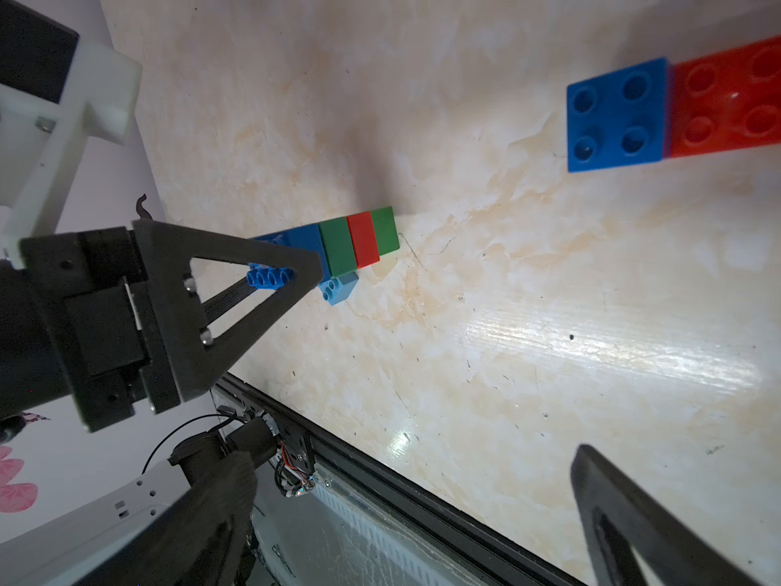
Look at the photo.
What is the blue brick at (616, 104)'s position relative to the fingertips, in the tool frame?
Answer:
right: 2.9 in, up: 3.5 in, forward: 2.9 in
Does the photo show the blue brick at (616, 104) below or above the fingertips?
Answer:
above
